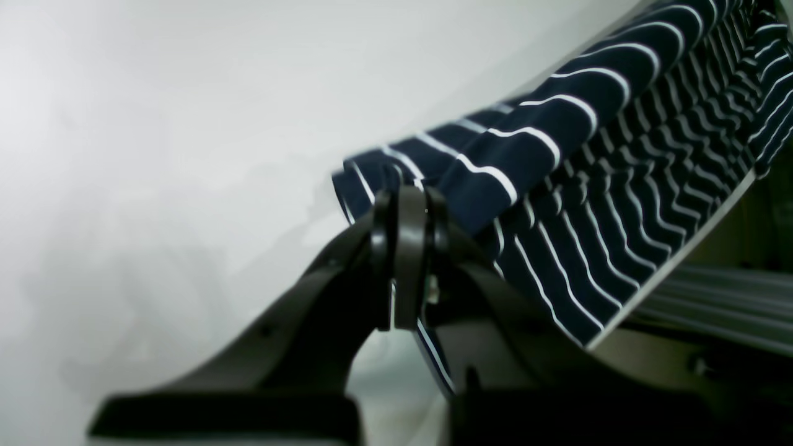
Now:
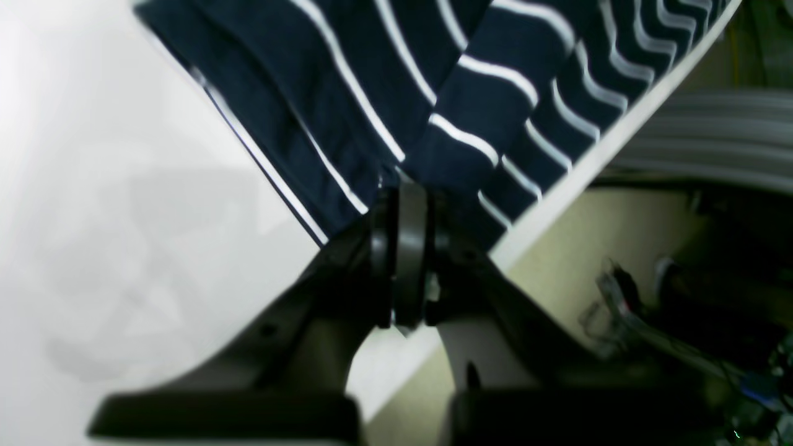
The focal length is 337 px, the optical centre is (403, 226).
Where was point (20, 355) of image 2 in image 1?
hidden
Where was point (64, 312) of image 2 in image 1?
hidden
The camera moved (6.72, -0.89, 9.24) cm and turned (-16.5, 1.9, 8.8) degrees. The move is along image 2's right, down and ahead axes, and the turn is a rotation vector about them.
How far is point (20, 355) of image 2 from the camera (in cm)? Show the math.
Match in image 1: hidden, so can't triangulate
Depth ≈ 13.8 cm
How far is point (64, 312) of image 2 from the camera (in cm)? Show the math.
Match in image 1: hidden, so can't triangulate
Depth ≈ 14.1 cm
